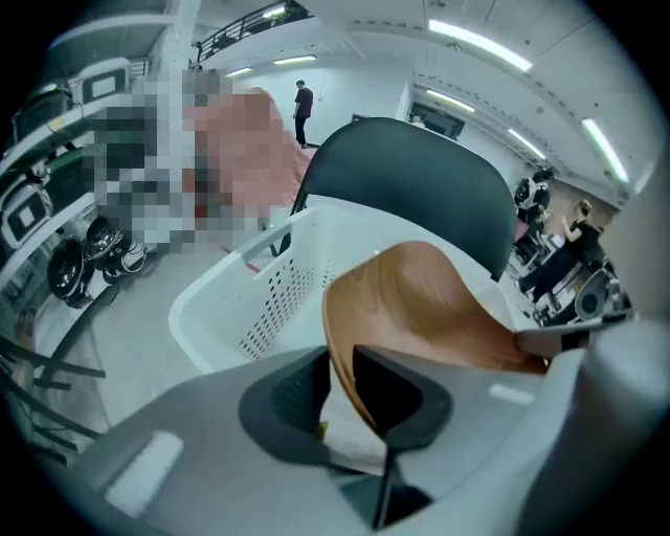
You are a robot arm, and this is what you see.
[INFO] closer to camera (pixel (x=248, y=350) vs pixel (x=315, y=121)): Pixel (x=248, y=350)
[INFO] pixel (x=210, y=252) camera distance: 87.6 centimetres
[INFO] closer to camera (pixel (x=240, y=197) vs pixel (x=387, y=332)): Pixel (x=387, y=332)
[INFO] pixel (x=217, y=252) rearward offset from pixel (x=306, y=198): 58.9 centimetres
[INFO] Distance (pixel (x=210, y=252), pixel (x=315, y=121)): 410.4 centimetres
